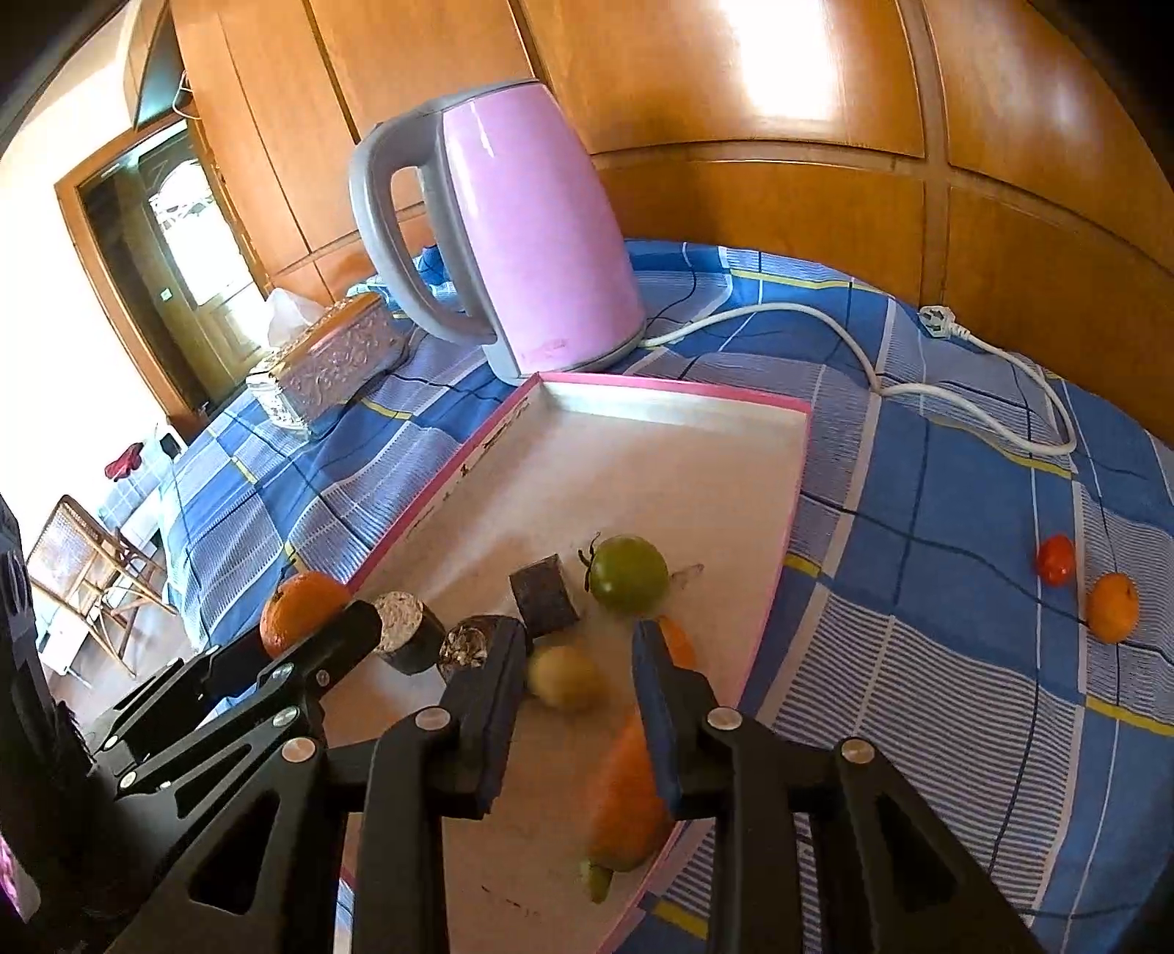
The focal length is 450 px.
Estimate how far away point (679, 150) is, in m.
0.329
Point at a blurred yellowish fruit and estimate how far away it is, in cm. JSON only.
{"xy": [566, 677], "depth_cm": 16.1}
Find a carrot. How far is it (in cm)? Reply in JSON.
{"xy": [624, 793], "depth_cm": 12.0}
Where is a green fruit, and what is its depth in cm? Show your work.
Pixel: (629, 574)
Endpoints: (585, 583), (667, 568)
Size in pixels = sqrt((667 - 585)**2 + (583 - 568)**2) = 83 px
Actual size ~ 3.5 cm
Distance = focal length * actual size / size in pixels = 450 * 3.5 / 83 = 19.0 cm
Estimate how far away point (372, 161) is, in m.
0.189
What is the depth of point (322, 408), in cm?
41.9
